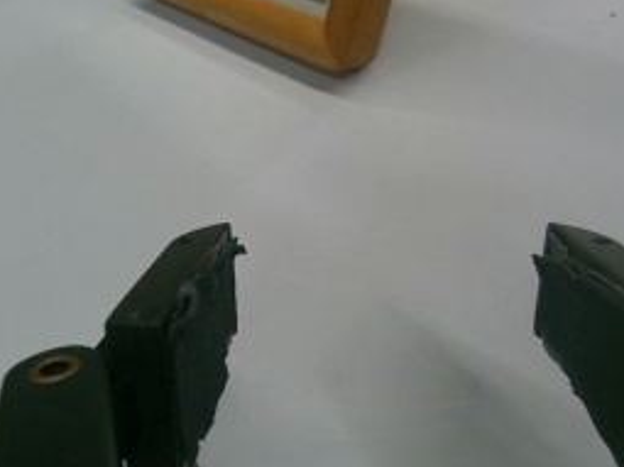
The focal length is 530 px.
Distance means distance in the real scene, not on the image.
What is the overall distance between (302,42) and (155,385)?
14.9 centimetres

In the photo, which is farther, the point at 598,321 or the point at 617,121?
the point at 617,121

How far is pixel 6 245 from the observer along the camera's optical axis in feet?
0.54

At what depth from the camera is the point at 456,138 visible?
0.564 ft

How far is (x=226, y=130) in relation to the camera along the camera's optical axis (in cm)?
18.4

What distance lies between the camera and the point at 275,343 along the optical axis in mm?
136

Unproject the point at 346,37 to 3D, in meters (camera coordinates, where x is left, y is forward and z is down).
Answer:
(-0.012, 0.181, -0.067)

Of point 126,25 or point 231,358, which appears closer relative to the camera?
point 231,358

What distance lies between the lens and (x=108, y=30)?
0.23m

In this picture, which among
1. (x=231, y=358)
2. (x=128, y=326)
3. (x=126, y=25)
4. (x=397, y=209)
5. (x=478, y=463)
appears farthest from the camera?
(x=126, y=25)

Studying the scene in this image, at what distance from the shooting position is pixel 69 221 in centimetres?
16.8

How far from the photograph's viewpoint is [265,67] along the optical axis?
0.667 ft

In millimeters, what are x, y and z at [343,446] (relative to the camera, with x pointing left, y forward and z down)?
(-7, 119, 48)

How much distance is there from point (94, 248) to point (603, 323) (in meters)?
0.14

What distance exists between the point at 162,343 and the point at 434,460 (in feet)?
0.24

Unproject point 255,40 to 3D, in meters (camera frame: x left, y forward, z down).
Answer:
(0.022, 0.214, -0.077)

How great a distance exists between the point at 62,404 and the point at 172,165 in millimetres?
125

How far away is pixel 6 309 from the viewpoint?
15.2 centimetres

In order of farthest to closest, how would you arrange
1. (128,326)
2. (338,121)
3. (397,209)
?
1. (338,121)
2. (397,209)
3. (128,326)

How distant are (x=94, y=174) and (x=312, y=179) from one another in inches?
2.87

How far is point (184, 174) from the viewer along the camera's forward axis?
174 millimetres

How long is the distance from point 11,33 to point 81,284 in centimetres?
14.7

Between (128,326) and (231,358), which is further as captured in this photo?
(231,358)
